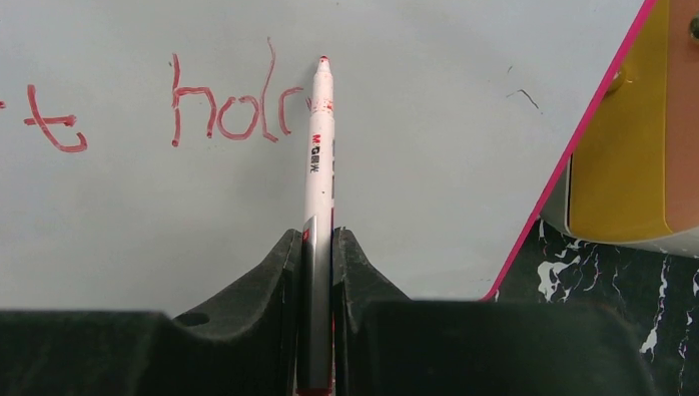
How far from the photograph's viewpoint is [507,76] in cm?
21.0

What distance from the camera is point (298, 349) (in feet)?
0.383

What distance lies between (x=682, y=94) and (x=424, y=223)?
0.551 ft

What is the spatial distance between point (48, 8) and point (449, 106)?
170 millimetres

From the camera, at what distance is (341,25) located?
17.4 centimetres

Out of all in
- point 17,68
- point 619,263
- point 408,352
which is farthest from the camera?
point 619,263

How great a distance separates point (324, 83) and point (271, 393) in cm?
11.9

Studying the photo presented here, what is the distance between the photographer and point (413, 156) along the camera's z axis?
23.4 centimetres

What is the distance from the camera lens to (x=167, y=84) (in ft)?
0.580

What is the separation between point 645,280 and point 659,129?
0.246m

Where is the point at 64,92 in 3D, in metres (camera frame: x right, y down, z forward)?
(-0.115, -0.042, 0.170)

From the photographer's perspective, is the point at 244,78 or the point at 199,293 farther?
the point at 199,293

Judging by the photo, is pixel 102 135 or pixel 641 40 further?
pixel 641 40

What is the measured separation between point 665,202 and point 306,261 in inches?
9.15

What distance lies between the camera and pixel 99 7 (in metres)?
0.150

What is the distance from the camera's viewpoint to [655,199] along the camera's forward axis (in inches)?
10.28

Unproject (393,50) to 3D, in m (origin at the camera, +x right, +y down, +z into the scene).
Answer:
(0.019, -0.064, 0.187)

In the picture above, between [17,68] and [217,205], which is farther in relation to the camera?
[217,205]

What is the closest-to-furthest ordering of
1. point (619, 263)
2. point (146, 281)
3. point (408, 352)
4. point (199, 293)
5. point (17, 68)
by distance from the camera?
point (408, 352)
point (17, 68)
point (146, 281)
point (199, 293)
point (619, 263)

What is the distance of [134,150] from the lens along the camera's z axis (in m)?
0.196

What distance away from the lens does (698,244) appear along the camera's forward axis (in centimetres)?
25.9

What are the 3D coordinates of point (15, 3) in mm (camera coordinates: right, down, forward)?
(-115, -67, 144)
